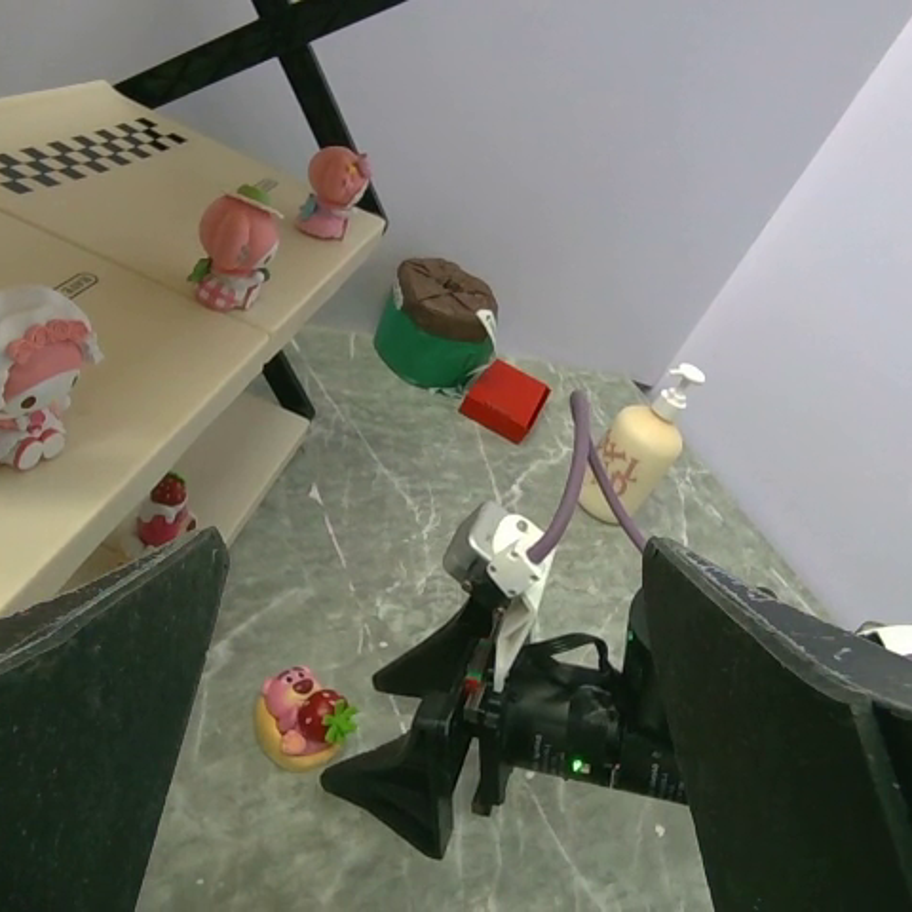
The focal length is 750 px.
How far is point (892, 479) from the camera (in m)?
0.871
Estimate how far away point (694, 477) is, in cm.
100.6
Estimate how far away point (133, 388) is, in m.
0.316
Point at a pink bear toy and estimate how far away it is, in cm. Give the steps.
Pixel: (240, 238)
Opposite edges: (223, 310), (249, 185)
Span in the image = √((249 − 223)² + (310 − 185)²) = 128 px
Real span ≈ 6.4 cm
Depth = focal length × real span / span in the image = 750 × 6.4 / 128 = 37.5 cm
